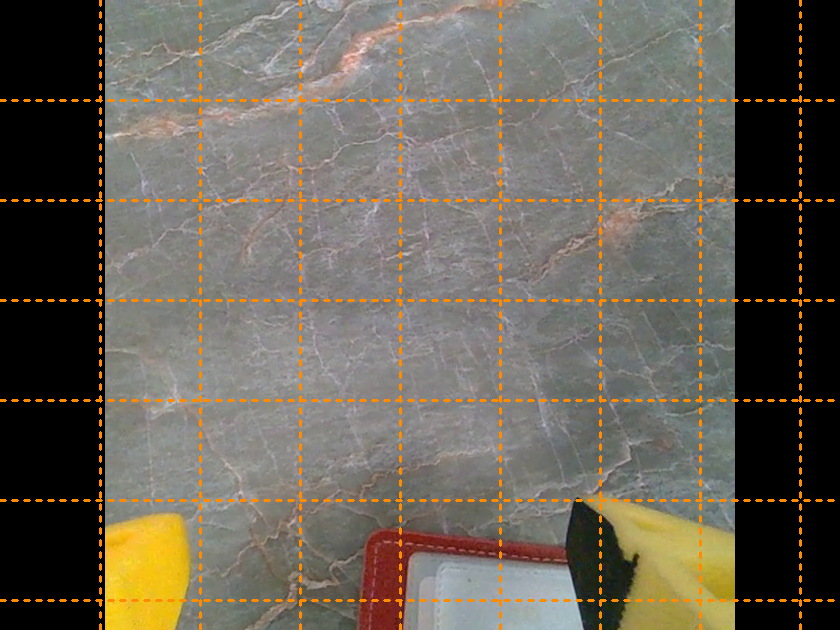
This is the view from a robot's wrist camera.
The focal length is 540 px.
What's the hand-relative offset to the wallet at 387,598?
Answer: right: 3 millimeters; down: 59 millimeters; forward: 31 millimeters
